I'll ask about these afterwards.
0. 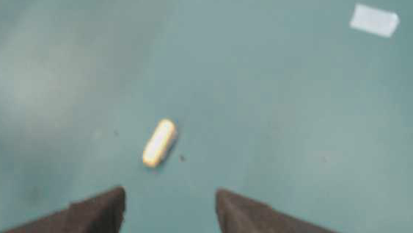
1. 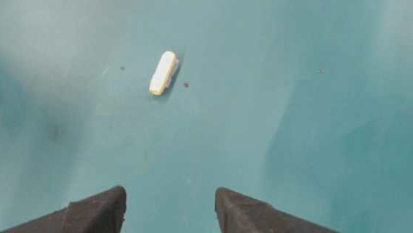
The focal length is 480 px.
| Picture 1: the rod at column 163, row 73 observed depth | 0.257 m |
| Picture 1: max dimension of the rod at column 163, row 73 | 0.025 m |
